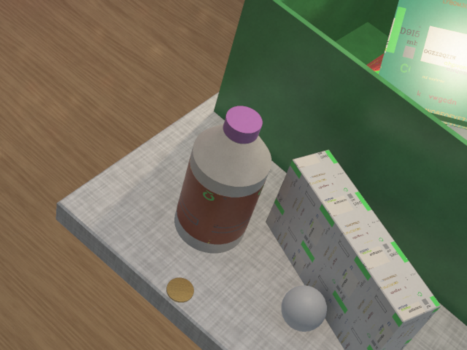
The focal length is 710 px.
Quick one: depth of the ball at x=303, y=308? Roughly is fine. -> 24 in
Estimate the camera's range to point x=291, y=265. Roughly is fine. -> 26 in
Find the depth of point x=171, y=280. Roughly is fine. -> 25 in
